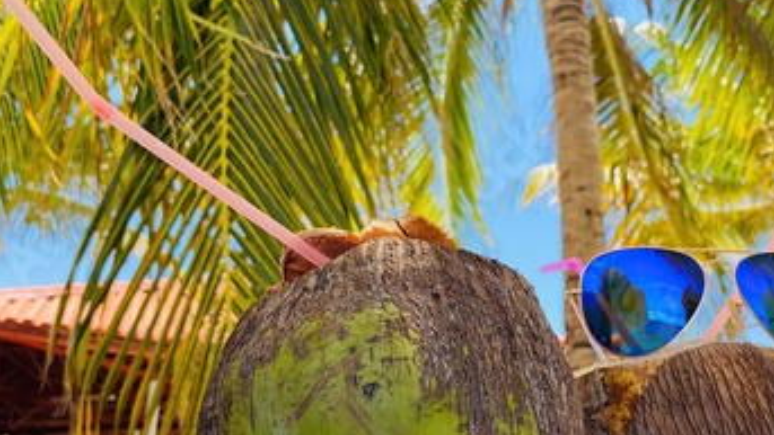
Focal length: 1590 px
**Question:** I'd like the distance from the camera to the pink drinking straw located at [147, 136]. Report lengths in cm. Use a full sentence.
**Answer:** As far as I can tell, the pink drinking straw located at [147, 136] is 68.6 cm from the camera.

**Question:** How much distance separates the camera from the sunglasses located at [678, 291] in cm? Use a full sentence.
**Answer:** The sunglasses located at [678, 291] are at a depth of 88.6 cm.

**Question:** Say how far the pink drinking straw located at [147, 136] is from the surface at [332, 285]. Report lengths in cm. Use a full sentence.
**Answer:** The direct distance between the pink drinking straw located at [147, 136] and the surface at [332, 285] works out to 10.6 cm.

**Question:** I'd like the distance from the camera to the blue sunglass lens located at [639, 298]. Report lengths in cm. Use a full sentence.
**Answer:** From the viewpoint of this photo, the blue sunglass lens located at [639, 298] is 86.9 cm away.

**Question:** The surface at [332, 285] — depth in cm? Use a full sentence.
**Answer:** Measured from the camera, the surface at [332, 285] is 66.5 cm away.

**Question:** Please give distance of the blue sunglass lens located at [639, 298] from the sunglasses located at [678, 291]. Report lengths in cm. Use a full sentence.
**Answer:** The real-world distance between the blue sunglass lens located at [639, 298] and the sunglasses located at [678, 291] is approximately 2.9 cm.

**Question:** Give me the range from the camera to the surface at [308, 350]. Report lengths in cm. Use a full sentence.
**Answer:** The distance between the lens and the surface at [308, 350] is 64.6 cm.

